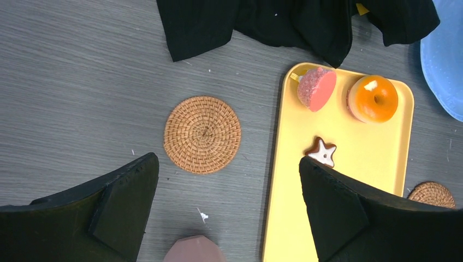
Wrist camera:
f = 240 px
Pick the larger one by real-world size: the woven coaster at pixel (203, 128) or the pink sweet. The woven coaster.
When the star cookie is moved to the woven coaster at pixel (203, 128), does it go right or left in the photo? Left.
the move from the woven coaster at pixel (203, 128) to the pink sweet at pixel (317, 83) in camera left/right, up/down, forward/back? [m] 0.137 m right; 0.053 m up; 0.018 m back.
Assuming the black cloth at pixel (307, 24) stays put, should the yellow tray at pixel (370, 155) be carried down or up in the picture to reach it? Up.
In the wrist camera image, does the black cloth at pixel (307, 24) need to be moved right or left to be at the woven coaster at pixel (203, 128)? Left.
